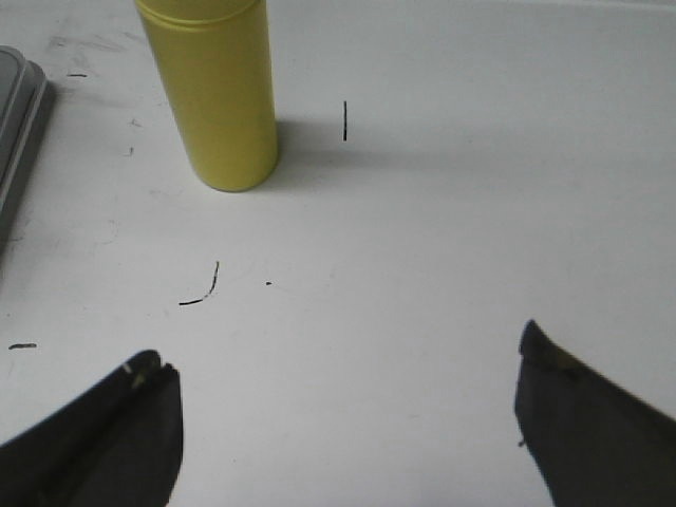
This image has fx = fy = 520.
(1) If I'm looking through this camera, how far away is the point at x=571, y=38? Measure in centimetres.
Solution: About 46 cm from the camera.
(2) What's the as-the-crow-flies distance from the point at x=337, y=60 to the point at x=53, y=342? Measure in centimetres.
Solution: About 29 cm.
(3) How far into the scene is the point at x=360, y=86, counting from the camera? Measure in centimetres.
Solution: About 42 cm.
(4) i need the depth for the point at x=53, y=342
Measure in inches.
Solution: Roughly 12 in from the viewpoint.
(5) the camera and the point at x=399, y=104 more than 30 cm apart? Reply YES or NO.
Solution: YES
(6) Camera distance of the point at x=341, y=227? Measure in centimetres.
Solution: It's 36 cm away.
